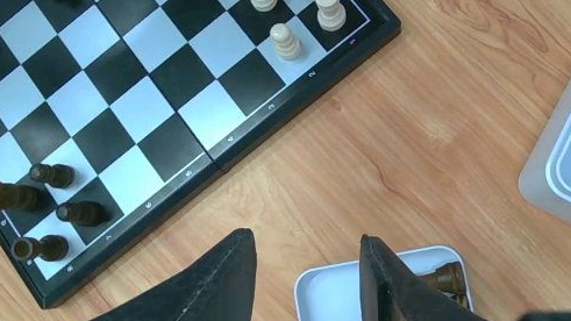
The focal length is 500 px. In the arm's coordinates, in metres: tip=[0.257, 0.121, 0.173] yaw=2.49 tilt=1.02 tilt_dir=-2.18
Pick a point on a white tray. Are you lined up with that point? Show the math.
White tray: at (328, 285)
Going straight down, the gripper lands at: (338, 248)
Gap right in the picture ~ -0.006 m
Gap up in the picture ~ -0.022 m
Picture right, in the arm's axes = (cos(yaw), sin(yaw)) = (cos(2.49), sin(2.49)) = (-0.795, 0.606)
Picture up, in the arm's axes = (-sin(yaw), cos(yaw)) = (-0.606, -0.795)
Move = gap right * picture right + gap up * picture up = -0.006 * (-0.795, 0.606) + (-0.022) * (-0.606, -0.795) = (0.018, 0.014) m
Target = tip + move = (0.257, 0.121) + (0.018, 0.014) = (0.275, 0.135) m
Length of the move = sqrt(0.018**2 + 0.014**2) = 0.023 m
Lined up (within 0.02 m)? 0.023 >= 0.02, so no
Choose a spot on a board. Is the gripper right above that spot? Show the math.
Board: at (126, 81)
Going straight down, the gripper lands at: (338, 248)
Gap right in the picture ~ -0.133 m
Gap up in the picture ~ 0.106 m
Picture right, in the arm's axes = (cos(yaw), sin(yaw)) = (cos(2.49), sin(2.49)) = (-0.795, 0.606)
Picture up, in the arm's axes = (-sin(yaw), cos(yaw)) = (-0.606, -0.795)
Move = gap right * picture right + gap up * picture up = -0.133 * (-0.795, 0.606) + 0.106 * (-0.606, -0.795) = (0.041, -0.165) m
Target = tip + move = (0.257, 0.121) + (0.041, -0.165) = (0.298, -0.044) m
Length of the move = sqrt(0.041**2 + (-0.165)**2) = 0.170 m
Lined up (within 0.02 m)? 0.170 >= 0.02, so no
